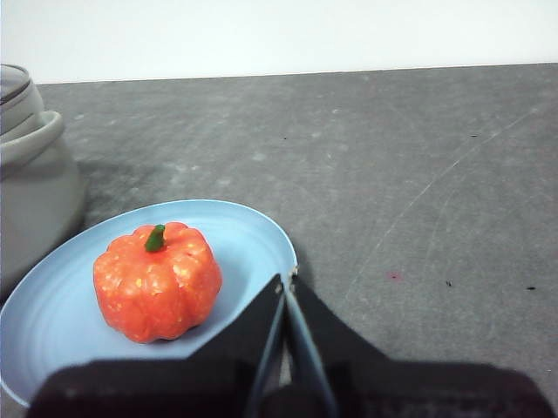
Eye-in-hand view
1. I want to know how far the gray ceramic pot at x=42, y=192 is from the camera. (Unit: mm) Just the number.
298
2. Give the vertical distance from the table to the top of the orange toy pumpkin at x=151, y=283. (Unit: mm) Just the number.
66
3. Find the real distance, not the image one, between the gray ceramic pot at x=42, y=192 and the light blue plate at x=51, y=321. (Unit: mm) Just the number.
96
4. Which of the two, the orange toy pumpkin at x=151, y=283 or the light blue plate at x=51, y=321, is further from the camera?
light blue plate
